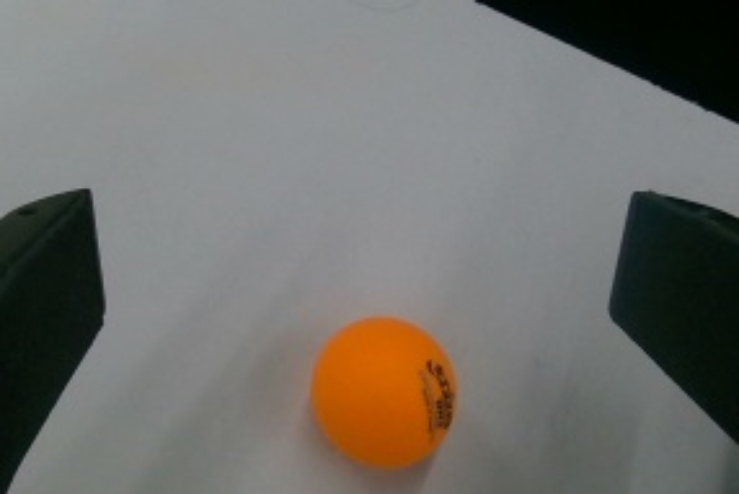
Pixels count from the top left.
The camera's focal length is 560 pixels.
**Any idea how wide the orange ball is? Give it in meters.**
0.038 m

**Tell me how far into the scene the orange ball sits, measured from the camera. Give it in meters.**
0.143 m

